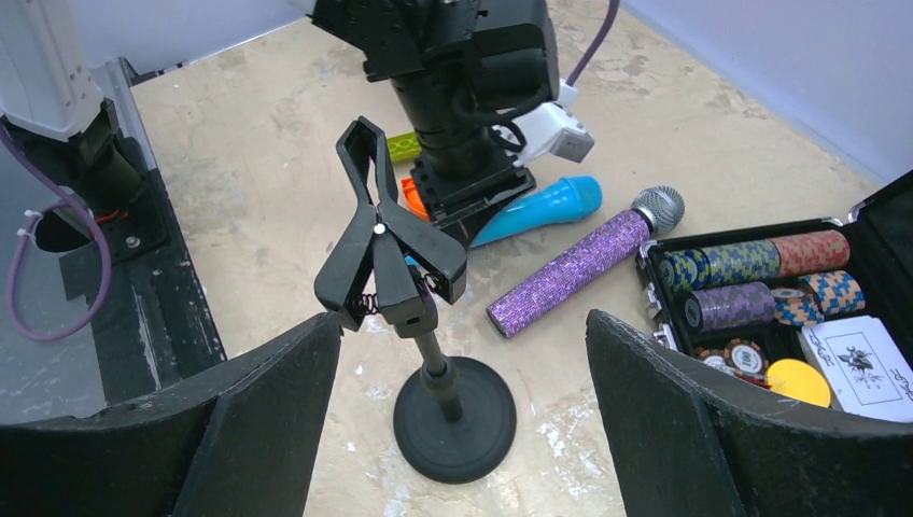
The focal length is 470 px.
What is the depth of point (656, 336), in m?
0.418
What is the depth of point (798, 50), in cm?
56.4
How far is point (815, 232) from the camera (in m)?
0.453
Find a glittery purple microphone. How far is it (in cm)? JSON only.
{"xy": [591, 257], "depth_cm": 45.8}
